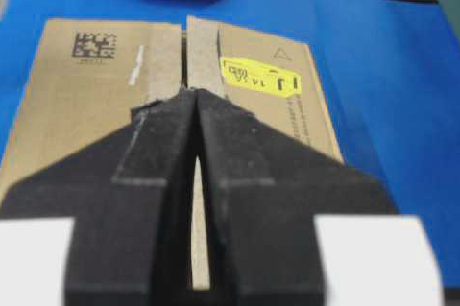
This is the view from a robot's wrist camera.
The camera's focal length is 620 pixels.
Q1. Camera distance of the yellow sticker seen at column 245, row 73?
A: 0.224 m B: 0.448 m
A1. B

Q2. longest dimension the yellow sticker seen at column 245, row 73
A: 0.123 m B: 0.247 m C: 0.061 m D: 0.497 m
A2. C

